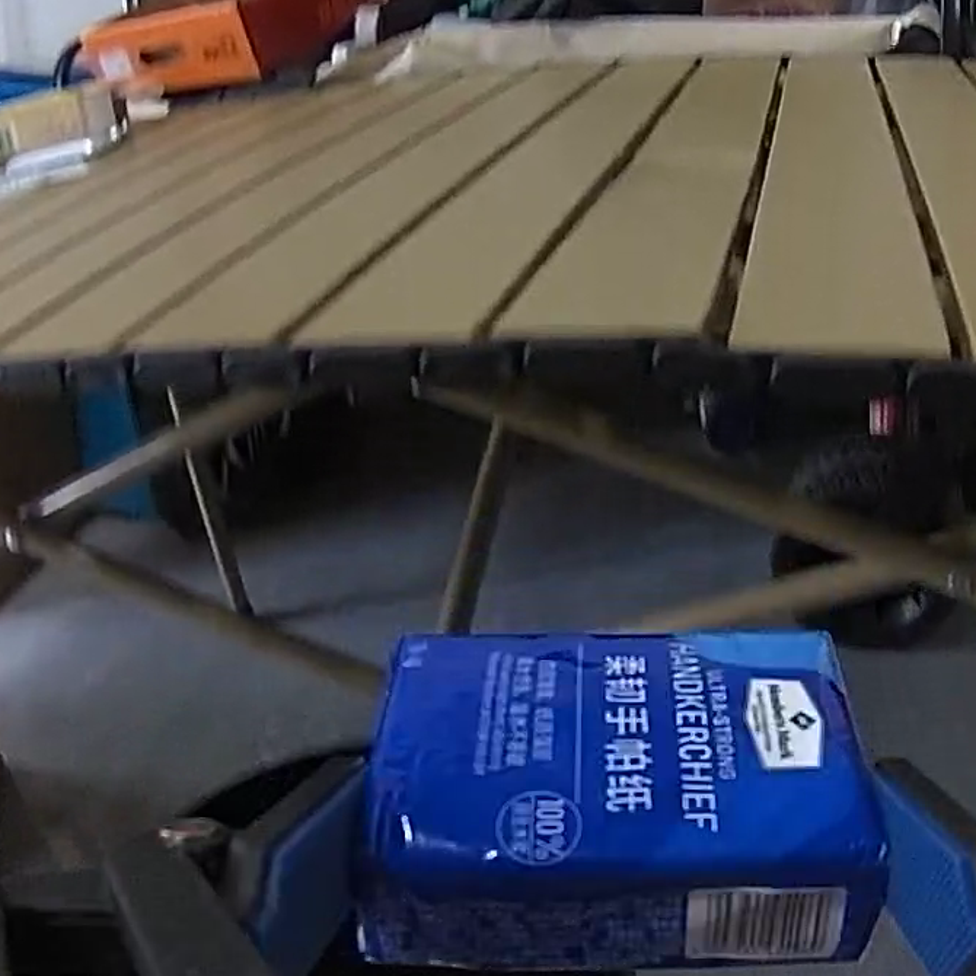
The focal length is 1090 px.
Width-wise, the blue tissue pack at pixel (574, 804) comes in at 0.06 metres.
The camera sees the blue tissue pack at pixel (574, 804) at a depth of 0.13 metres.
